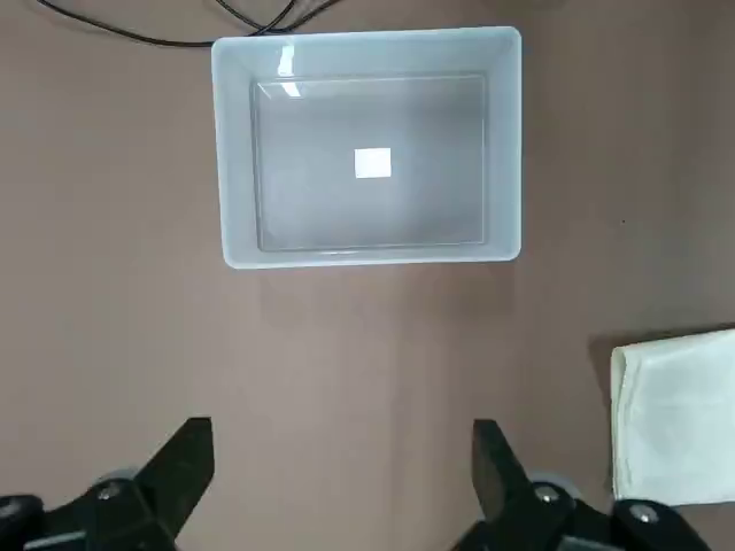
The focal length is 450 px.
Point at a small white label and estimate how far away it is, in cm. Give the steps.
Position in the image: (372, 162)
Endpoints: (355, 163), (391, 163)
Span in pixels = 391 − 355 = 36 px
Real span ≈ 4.5 cm
Depth = focal length × real span ÷ span in pixels = 450 × 4.5 ÷ 36 = 56.2 cm
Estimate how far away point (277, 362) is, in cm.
59.8
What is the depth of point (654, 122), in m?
0.556
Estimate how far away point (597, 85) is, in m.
0.552
